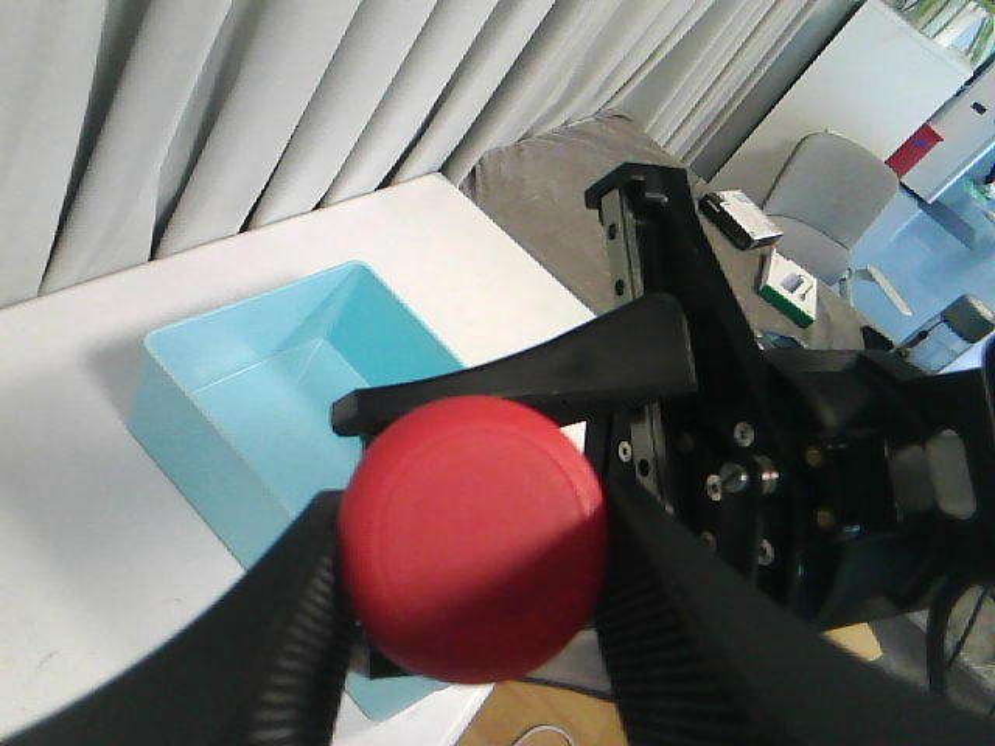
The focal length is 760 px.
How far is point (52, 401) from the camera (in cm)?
58.2
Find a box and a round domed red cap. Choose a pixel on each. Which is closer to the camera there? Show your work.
Box: at (789, 288), depth ≈ 143.5 cm
Round domed red cap: at (474, 521), depth ≈ 10.1 cm
Compare the depths: 10.1 < 143.5
Answer: round domed red cap
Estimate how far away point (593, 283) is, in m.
1.116
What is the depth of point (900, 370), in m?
0.192
